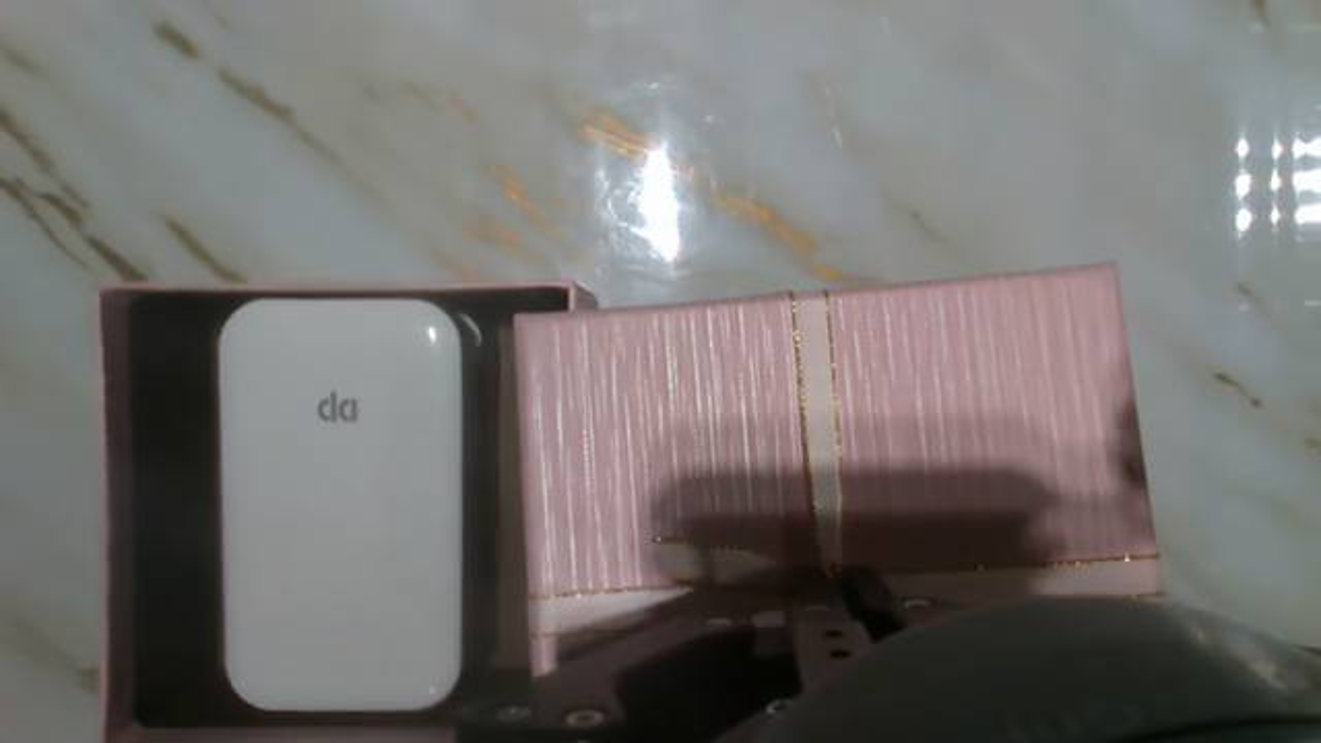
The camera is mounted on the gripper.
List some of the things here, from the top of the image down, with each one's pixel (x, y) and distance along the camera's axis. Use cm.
white power bank: [341, 420]; 28.1 cm
open pink box: [958, 442]; 17.1 cm
open pink box: [162, 675]; 30.6 cm

